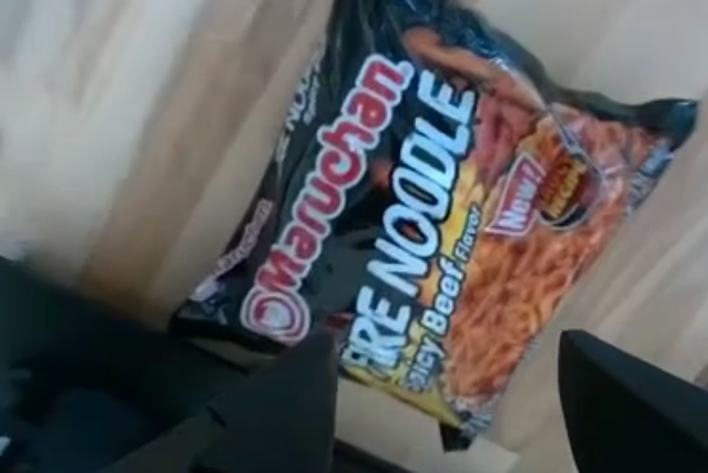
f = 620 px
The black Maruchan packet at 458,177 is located 7.8 centimeters from the end effector's fingertips.
